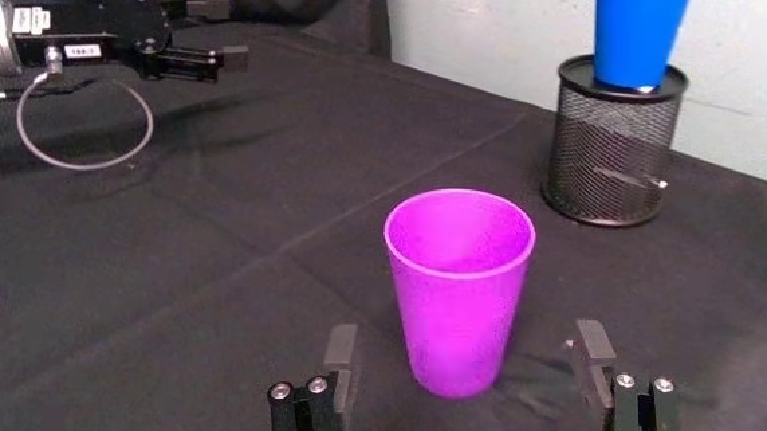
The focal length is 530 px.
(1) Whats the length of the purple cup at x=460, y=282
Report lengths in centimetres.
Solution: 9.4 cm.
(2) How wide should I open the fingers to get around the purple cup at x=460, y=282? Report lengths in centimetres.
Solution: About 5.4 cm, judging by the image.
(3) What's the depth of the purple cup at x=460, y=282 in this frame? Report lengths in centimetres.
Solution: It's about 19.6 cm away.
